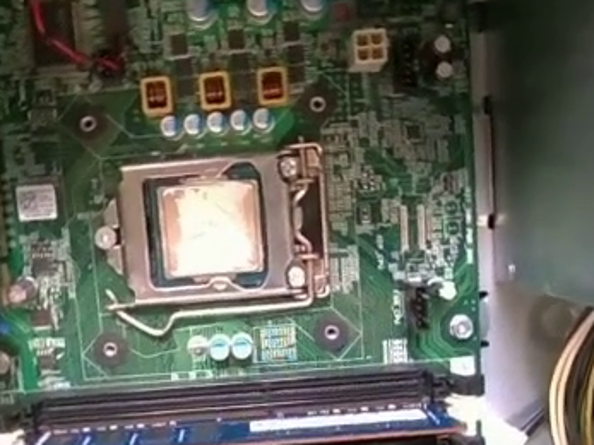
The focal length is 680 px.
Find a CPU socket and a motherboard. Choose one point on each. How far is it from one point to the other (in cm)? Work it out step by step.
CPU socket: pixel (213, 230), depth: about 21.9 cm
Motherboard: pixel (106, 163), depth: about 22.2 cm
Gap in the image plane: about 4.1 cm
Depth gap = 22.2 - 21.9 = 0.3 cm
Distance = sqrt(gap in the image plane^2 + depth gap^2) = sqrt(4.1^2 + 0.3^2) = 4.1 cm
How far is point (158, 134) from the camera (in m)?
0.220
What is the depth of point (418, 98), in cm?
21.7
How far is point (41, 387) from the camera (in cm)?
23.2
